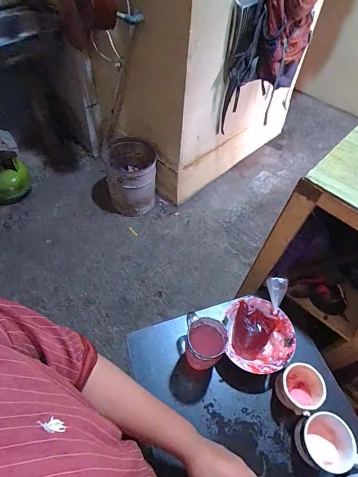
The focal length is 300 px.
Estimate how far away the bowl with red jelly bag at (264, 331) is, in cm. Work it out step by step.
Opposite edges: (271, 277), (271, 374)
Physical size ≈ 20.2 cm
Size in pixels = 374 − 277 = 97 px
Depth = focal length × physical size / size in pixels = 300 × 20.2 / 97 = 62.5 cm
